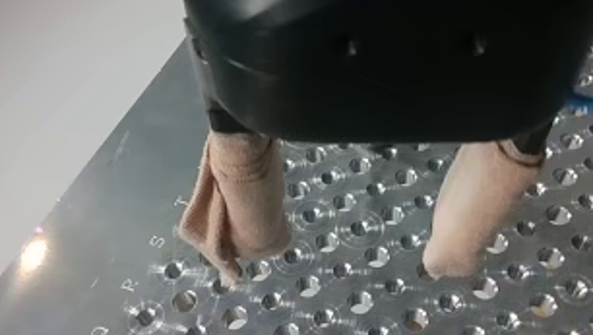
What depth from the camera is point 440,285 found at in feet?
0.682

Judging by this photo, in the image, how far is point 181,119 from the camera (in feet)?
0.897

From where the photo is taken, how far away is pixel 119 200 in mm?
246

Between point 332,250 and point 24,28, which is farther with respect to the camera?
point 24,28

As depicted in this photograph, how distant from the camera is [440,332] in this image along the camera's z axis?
0.645 feet

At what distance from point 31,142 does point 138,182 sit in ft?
0.200

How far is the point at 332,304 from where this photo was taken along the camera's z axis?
207mm

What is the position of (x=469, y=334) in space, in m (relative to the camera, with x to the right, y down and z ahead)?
(0.059, 0.057, 0.195)

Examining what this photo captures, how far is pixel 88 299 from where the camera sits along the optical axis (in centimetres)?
21.8

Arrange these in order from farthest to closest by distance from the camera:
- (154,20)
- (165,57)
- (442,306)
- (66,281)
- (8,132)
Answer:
(154,20) → (165,57) → (8,132) → (66,281) → (442,306)

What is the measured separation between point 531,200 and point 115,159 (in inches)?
6.88

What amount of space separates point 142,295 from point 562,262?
0.154 meters

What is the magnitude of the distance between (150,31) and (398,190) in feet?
0.545

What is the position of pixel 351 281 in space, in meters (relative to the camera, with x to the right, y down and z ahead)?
(0.020, 0.042, 0.212)

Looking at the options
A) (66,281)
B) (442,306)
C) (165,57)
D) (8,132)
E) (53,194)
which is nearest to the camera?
(442,306)

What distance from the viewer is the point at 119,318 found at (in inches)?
8.34

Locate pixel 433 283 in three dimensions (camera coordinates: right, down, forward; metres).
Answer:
(0.049, 0.042, 0.209)

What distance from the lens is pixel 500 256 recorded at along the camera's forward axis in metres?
0.213

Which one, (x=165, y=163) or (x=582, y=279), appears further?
(x=165, y=163)

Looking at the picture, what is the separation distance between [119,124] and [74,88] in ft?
0.132

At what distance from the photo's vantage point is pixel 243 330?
0.671 ft

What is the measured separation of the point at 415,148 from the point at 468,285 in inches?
2.63

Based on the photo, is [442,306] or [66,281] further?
[66,281]
